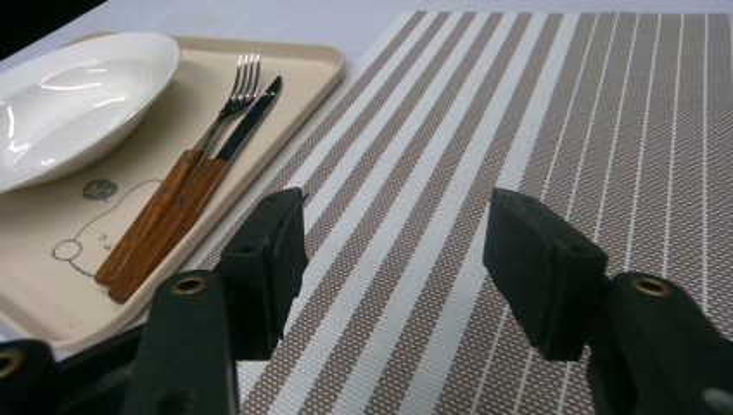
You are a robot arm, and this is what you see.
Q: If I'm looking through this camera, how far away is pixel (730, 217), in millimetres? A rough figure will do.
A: 161
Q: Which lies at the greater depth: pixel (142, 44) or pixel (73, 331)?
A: pixel (142, 44)
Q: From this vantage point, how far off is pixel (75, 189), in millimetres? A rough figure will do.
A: 261
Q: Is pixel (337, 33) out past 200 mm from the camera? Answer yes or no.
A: Yes
